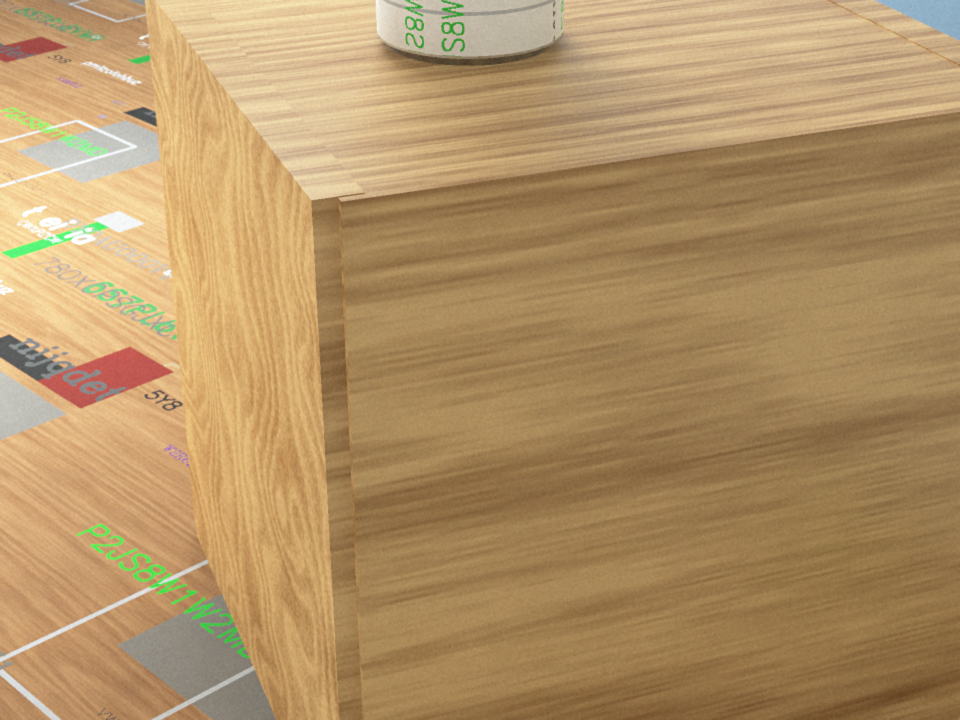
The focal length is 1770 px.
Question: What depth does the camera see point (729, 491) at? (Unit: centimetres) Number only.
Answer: 66.4

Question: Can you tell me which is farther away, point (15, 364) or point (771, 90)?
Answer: point (15, 364)

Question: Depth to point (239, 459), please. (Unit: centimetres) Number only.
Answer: 75.4

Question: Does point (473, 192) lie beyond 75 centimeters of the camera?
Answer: No.

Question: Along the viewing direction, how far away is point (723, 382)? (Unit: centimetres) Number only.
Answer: 64.1

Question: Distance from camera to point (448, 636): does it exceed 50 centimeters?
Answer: Yes.

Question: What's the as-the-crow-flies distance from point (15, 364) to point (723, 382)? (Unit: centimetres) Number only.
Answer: 57.6

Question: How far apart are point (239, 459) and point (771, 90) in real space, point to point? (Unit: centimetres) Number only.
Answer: 27.4

